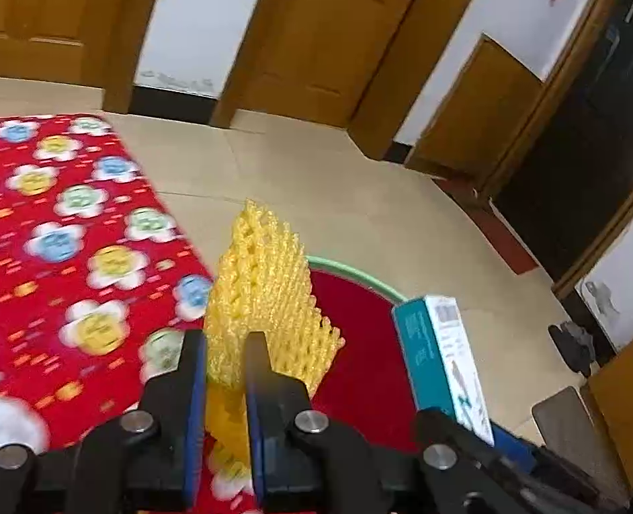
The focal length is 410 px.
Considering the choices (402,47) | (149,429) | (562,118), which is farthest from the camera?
(562,118)

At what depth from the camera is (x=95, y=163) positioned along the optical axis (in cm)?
30.8

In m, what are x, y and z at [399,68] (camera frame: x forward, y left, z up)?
(1.958, -0.465, 0.951)

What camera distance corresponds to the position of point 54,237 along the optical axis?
0.24 metres

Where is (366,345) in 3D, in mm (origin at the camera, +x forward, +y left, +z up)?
(452, -58, -97)

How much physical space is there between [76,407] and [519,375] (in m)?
1.61

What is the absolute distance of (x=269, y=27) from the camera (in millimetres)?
1401

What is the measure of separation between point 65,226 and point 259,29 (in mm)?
1420

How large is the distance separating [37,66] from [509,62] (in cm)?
235.6

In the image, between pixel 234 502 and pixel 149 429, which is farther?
pixel 234 502

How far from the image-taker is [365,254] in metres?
1.48

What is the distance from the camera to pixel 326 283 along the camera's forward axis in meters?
0.42

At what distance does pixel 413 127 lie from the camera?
2.13m

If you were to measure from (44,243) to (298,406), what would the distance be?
229mm

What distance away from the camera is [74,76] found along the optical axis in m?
1.35

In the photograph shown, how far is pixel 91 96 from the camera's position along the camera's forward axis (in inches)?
54.19

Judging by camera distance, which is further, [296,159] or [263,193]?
[296,159]

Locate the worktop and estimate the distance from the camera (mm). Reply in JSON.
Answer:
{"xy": [20, 222], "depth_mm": 230}
